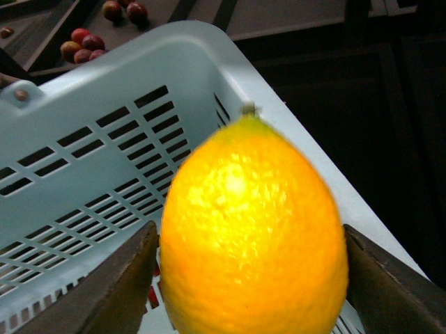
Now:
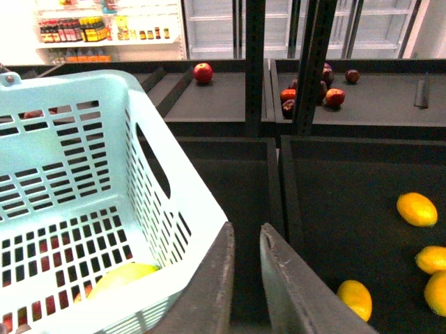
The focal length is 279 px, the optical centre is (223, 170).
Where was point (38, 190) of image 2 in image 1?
[118, 211]
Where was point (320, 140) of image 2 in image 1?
out of view
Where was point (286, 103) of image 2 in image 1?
out of view
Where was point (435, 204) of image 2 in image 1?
out of view
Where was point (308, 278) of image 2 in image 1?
on the gripper
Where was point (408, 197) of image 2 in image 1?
out of view
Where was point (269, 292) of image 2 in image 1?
on the gripper
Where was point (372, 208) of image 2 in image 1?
out of view
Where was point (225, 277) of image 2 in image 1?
on the gripper
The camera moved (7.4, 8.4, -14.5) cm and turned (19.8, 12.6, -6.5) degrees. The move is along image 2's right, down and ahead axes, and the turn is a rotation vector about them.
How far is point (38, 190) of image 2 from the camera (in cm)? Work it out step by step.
In image 1: (118, 211)
Lens distortion: small
Corrected for the turn = (118, 211) rotated by (-19.8, -12.6, 6.5) degrees = (9, 312)
Disparity in y = 312 - 190 = 122 px
Pixels from centre = 312 - 170 = 142 px
Depth = (focal length * move down - pixels from centre * move ahead) / disparity = (279 * 8.4 - 142 * (-14.5)) / 122 = (2343.6 - (-2059)) / 122 = 4402.6 / 122 = 36.1 cm
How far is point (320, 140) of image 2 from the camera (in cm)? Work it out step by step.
In image 1: out of view, so can't triangulate
Estimated depth ≈ 80.1 cm
